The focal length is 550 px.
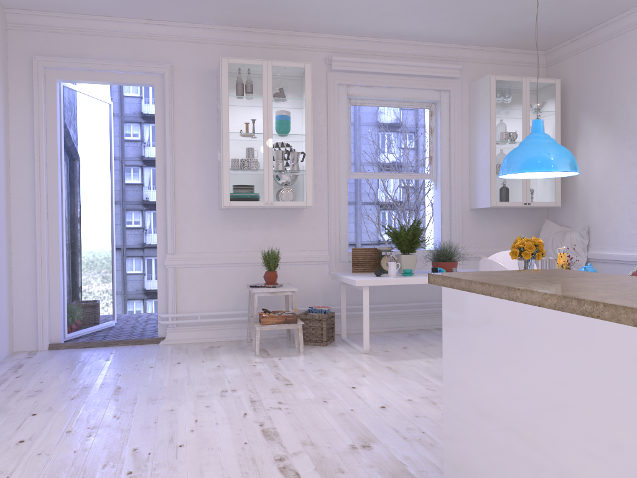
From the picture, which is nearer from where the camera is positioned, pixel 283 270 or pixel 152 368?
pixel 152 368

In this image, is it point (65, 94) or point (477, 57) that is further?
point (477, 57)

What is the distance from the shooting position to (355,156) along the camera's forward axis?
5678 millimetres

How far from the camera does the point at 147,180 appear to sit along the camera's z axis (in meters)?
8.23

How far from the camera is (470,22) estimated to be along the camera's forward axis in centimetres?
510

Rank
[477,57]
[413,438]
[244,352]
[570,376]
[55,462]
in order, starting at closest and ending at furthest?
[570,376]
[55,462]
[413,438]
[244,352]
[477,57]

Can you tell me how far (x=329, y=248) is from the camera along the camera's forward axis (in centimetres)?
545

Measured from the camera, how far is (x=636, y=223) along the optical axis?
4.89 m

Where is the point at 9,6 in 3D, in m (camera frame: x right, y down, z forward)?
(-2.59, -1.95, 4.63)

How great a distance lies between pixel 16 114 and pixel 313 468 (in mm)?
4078

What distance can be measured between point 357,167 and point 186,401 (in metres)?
3.15

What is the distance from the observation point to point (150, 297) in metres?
8.27

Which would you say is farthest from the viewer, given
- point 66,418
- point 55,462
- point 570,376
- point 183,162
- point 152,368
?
point 183,162

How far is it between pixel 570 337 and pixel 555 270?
996 millimetres

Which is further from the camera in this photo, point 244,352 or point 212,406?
point 244,352

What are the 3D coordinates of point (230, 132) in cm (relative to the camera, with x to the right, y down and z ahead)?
(-77, -93, 482)

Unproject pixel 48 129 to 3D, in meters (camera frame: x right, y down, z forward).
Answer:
(-2.38, -0.97, 4.87)

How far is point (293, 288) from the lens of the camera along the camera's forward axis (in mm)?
4792

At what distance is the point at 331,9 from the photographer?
4.77 metres

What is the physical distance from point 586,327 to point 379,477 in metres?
1.23

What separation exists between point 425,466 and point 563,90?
15.5 ft

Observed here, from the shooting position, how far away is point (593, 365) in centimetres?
142

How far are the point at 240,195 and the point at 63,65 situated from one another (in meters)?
1.92
